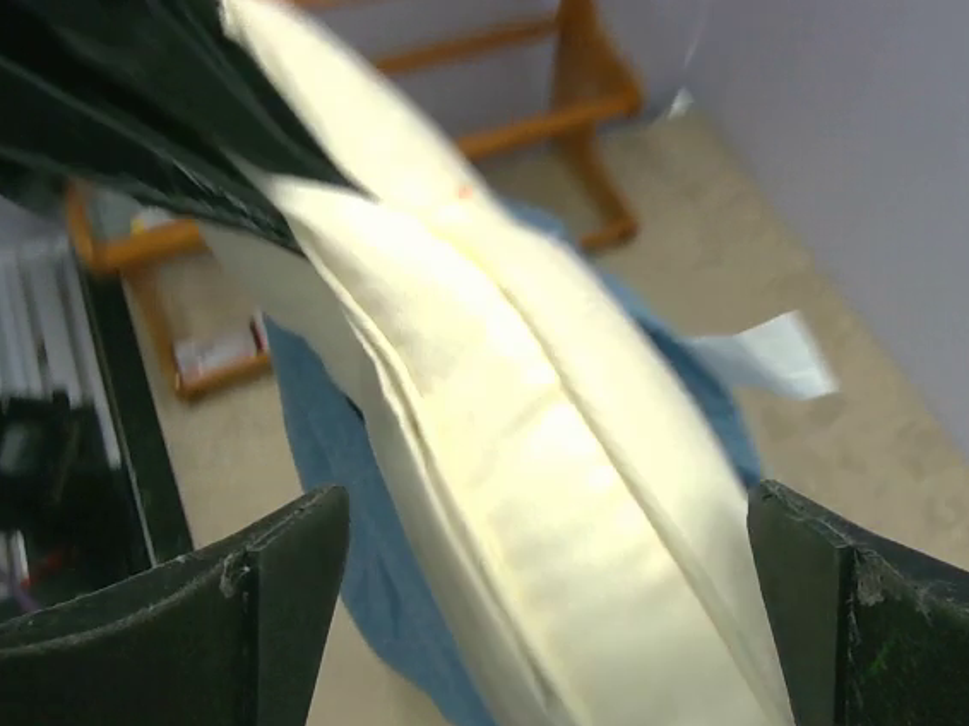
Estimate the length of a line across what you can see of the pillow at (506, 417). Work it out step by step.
Real span ~ 7.3 cm
Edge pixels: (389, 488), (642, 336)
Span in pixels = sqrt((642 - 389)**2 + (488 - 336)**2) = 295 px
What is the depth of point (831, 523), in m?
0.111
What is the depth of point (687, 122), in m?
0.869
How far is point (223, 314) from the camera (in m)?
0.650
